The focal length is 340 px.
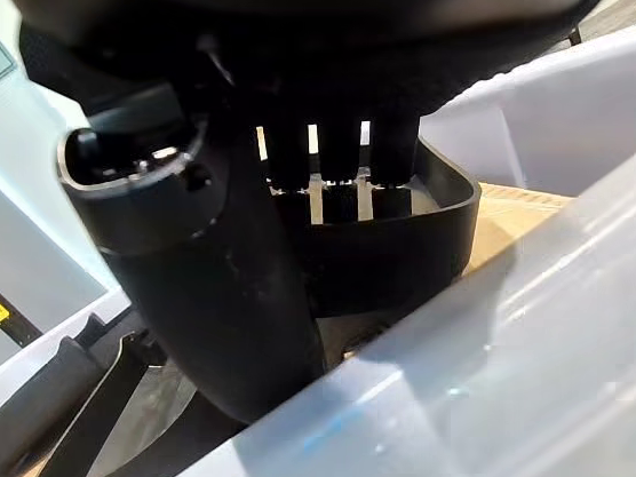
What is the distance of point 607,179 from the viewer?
3.40 inches

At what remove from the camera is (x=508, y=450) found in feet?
0.201

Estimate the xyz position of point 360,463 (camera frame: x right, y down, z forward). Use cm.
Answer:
(0.8, 4.2, 6.5)

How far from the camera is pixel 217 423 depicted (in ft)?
0.465

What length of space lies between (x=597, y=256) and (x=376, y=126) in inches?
2.68

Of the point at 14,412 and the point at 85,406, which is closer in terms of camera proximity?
the point at 85,406

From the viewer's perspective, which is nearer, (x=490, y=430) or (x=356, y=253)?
(x=490, y=430)

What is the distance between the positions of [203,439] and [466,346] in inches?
4.72

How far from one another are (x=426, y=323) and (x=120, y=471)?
0.449 ft

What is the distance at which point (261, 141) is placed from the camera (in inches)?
4.51

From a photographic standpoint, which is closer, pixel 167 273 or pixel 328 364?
pixel 167 273

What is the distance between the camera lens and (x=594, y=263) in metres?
0.070

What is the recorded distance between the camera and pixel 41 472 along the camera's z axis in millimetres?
159

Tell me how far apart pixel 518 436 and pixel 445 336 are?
20 mm

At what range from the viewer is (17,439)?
0.275 meters

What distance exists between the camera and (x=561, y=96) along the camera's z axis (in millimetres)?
171

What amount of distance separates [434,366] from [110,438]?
20.5 centimetres

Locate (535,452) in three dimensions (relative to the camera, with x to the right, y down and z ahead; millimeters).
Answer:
(38, 37, 61)

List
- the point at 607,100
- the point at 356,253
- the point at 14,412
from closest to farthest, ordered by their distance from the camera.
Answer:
the point at 356,253 < the point at 607,100 < the point at 14,412

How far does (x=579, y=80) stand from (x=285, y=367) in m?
0.181

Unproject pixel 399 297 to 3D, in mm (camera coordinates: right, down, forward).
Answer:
(22, 17, 98)

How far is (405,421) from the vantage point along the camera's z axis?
66 mm

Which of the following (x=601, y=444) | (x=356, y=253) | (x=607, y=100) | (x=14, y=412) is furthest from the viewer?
(x=14, y=412)
